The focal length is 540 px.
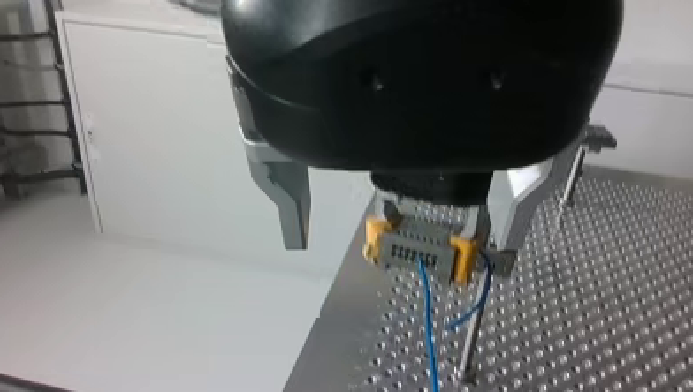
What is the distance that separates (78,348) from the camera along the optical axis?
1331 millimetres

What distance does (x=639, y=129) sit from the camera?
3.983 feet

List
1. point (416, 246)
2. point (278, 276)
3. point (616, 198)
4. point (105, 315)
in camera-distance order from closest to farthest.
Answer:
point (416, 246)
point (616, 198)
point (105, 315)
point (278, 276)

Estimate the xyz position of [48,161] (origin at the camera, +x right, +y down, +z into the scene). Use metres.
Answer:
(-1.058, -0.122, 1.951)

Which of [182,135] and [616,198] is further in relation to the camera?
[182,135]

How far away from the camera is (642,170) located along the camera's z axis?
1246mm

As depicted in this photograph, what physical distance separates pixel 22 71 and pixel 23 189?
416 mm

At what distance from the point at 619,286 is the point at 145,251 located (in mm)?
1477

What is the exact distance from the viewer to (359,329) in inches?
18.34

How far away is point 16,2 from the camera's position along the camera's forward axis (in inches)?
67.66

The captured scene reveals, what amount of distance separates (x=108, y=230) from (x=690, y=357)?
5.532ft

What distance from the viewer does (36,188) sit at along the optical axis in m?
2.000

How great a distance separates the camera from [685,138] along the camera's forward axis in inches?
47.17

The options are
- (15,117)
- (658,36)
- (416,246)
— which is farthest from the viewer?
(15,117)

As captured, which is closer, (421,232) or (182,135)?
(421,232)

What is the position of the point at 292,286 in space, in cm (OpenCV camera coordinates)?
(-16.0, 27.1, 159.5)

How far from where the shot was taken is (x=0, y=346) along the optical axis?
132.3 centimetres

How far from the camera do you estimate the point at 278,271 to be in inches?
65.17

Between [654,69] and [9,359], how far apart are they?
167.9 centimetres

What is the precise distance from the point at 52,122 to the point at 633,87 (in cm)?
177.9

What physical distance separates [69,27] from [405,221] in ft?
4.665

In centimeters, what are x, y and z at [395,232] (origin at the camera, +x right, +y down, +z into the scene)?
(3.2, 2.4, 35.4)

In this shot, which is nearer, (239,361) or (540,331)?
(540,331)
